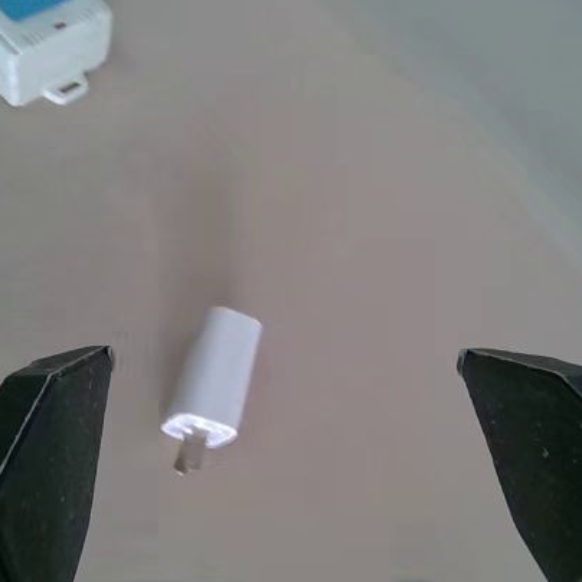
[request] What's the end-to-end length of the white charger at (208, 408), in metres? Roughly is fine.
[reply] 0.07
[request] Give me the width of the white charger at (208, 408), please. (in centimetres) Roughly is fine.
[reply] 3
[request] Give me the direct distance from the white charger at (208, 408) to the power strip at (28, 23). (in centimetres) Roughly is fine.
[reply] 17
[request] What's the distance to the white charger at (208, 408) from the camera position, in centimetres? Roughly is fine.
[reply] 22
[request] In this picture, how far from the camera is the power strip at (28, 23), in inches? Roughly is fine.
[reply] 9
